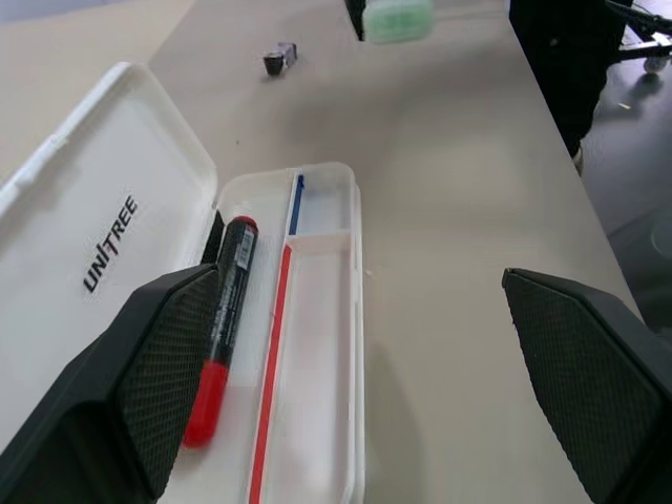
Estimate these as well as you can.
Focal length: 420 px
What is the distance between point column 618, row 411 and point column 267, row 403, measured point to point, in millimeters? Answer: Around 131 mm, point to point.
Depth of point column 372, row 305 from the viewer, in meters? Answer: Close to 0.194 m.
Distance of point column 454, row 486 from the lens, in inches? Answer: The camera is 5.3 in from point column 454, row 486.
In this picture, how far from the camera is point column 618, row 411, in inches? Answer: Somewhere near 2.5 in.
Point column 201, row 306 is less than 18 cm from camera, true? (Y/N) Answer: Y.
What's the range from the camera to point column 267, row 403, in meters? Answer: About 0.166 m.
